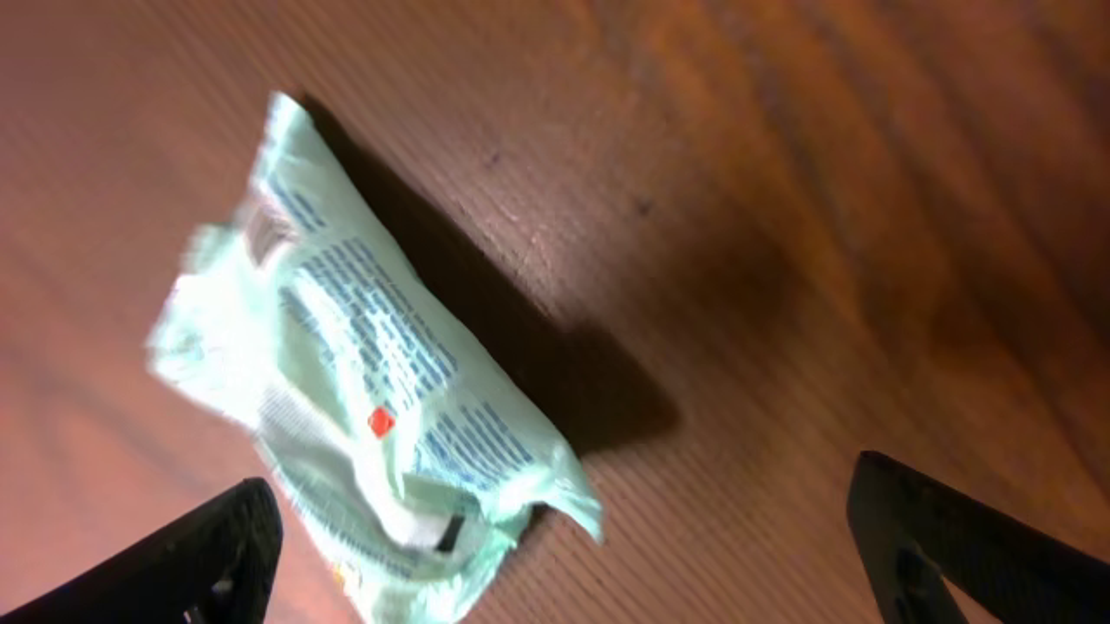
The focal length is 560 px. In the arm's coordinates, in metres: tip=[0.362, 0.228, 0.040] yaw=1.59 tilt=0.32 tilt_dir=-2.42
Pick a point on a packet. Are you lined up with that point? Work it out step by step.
Packet: at (309, 344)
Going straight down, the gripper lands at: (578, 444)
Error right in the image ≈ -0.060 m
Error up in the image ≈ 0.021 m
Image right, in the arm's axes = (cos(yaw), sin(yaw)) = (cos(1.59), sin(1.59)) = (-0.019, 1.000)
Image up, in the arm's axes = (-sin(yaw), cos(yaw)) = (-1.000, -0.019)
Move = error right × image right + error up × image up = -0.060 × (-0.019, 1.000) + 0.021 × (-1.000, -0.019) = (-0.020, -0.060) m
Target = tip + move = (0.362, 0.228) + (-0.020, -0.060) = (0.342, 0.168) m
Distance to move = √((-0.020)² + (-0.060)²) = 0.063 m
Lined up (within 0.02 m)? 0.063 ≥ 0.02, so no
